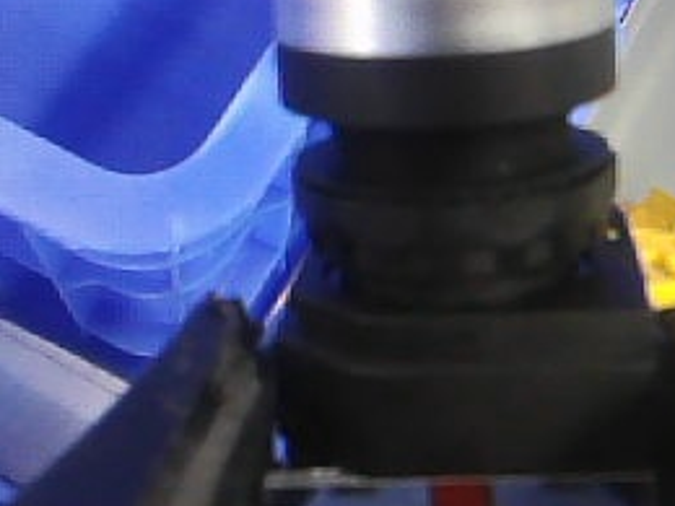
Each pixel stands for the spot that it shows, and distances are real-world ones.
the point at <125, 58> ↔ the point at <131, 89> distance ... 1.1 centimeters
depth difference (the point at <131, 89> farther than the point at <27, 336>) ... 5.7 centimeters
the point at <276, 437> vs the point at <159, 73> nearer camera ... The point at <276, 437>
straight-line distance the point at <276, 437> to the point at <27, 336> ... 26.5 centimeters
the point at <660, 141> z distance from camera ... 140.6 centimeters
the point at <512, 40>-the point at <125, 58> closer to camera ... The point at <512, 40>
